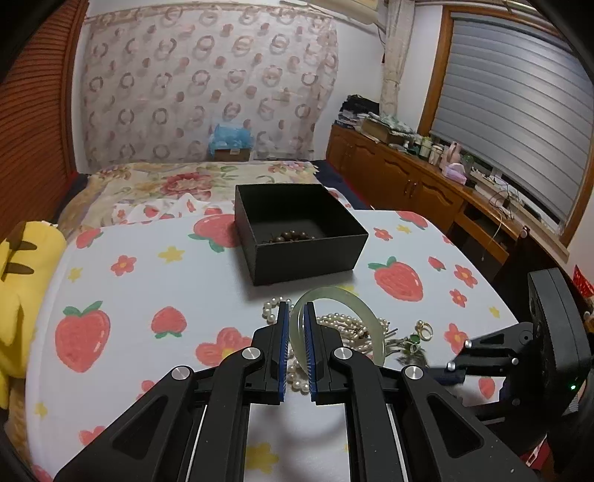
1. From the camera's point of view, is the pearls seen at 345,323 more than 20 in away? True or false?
False
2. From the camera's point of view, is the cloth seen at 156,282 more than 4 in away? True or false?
True
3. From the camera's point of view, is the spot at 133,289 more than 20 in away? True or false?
False
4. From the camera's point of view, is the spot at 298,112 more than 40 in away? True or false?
True
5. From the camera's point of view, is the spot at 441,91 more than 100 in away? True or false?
False
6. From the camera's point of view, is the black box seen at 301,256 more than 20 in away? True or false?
False
